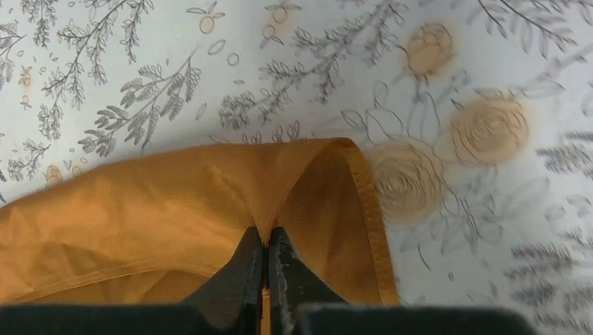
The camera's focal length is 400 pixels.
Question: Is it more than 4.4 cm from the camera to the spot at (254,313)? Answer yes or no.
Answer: Yes

